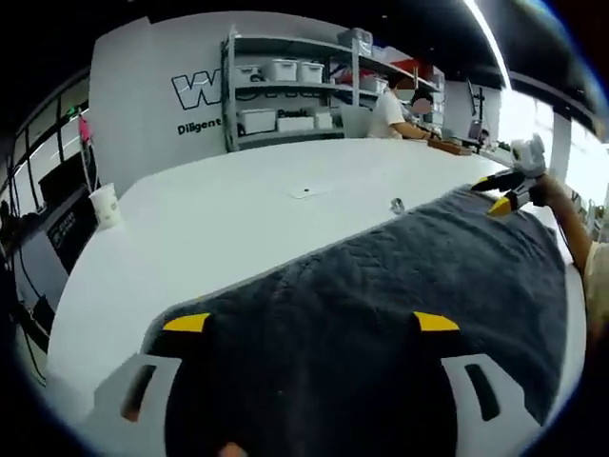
> camera to pixel <286, 160> distance pls
Use cm. Just the number.
58.8
> What distance is pixel <289, 112> from the camera at in cm? Just the number.
242.4
> Compute the depth of pixel <389, 365> in camera coordinates. Use cm. Just the number.
10.1
> What's the depth to pixel <404, 253> in cm? Just the number.
20.3
> Which is nearer in depth, pixel <413, 257> or pixel <208, 100>?
pixel <413, 257>
